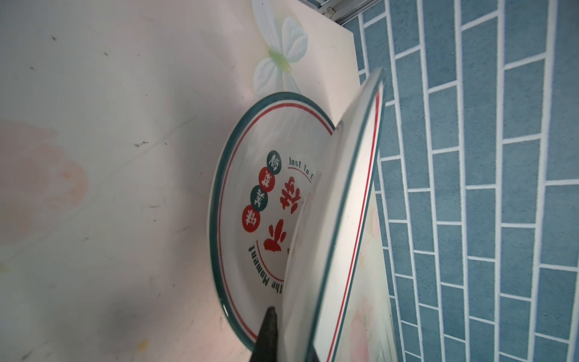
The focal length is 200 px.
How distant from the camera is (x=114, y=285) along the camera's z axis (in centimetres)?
9.3

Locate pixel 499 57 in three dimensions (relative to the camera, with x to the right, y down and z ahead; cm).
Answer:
(29.2, -17.6, 27.3)

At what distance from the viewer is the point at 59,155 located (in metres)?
0.082

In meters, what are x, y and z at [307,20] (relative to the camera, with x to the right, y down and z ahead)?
(0.029, -0.187, 0.229)

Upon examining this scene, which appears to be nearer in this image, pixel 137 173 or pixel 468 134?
pixel 137 173

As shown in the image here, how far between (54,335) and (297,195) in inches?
6.19

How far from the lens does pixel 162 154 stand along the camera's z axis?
11.0cm

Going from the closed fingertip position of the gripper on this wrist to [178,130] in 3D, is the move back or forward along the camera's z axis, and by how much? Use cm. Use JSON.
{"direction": "forward", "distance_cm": 2.3}

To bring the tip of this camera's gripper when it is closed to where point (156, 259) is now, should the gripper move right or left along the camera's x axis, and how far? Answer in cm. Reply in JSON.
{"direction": "left", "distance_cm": 6.5}

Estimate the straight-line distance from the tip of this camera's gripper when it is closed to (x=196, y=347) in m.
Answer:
0.065

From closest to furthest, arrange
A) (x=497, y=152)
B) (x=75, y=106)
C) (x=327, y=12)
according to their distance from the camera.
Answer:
(x=75, y=106), (x=497, y=152), (x=327, y=12)

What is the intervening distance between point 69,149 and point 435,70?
43.1 cm

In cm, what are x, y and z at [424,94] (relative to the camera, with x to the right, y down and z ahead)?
(23.3, -15.9, 33.1)

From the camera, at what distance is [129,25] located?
0.331 ft

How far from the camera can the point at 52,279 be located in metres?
0.078

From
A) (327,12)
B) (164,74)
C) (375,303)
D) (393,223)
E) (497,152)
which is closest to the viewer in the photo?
(164,74)

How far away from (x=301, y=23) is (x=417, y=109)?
0.805ft

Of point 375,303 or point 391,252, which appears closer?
point 375,303

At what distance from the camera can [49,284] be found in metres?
0.078

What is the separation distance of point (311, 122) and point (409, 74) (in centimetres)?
27.3

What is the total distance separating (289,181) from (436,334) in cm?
53.2

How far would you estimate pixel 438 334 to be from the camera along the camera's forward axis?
45.0cm

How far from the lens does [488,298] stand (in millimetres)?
370

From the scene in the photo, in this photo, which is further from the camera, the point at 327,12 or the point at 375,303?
the point at 375,303

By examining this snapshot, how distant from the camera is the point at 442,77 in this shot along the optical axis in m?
0.312

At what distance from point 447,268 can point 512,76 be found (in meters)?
0.306

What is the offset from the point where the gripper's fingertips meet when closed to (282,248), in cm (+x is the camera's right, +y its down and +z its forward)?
(0.1, -1.2, 7.5)
